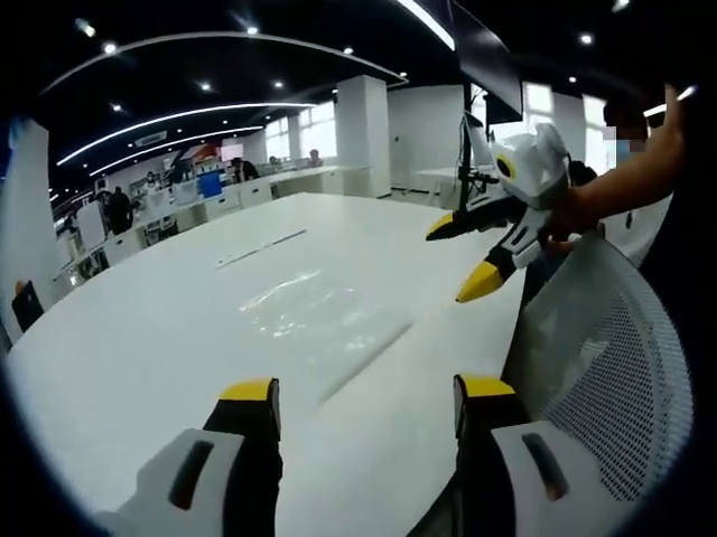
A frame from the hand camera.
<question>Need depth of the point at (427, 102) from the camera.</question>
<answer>Maybe 403.8cm.</answer>
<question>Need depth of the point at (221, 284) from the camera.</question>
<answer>Maybe 44.3cm.</answer>
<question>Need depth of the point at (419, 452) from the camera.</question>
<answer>Maybe 16.2cm.</answer>
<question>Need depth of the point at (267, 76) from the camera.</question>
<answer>Maybe 327.0cm.</answer>
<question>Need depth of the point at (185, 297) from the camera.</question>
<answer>Maybe 40.1cm.</answer>
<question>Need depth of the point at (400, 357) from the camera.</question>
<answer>Maybe 27.0cm.</answer>
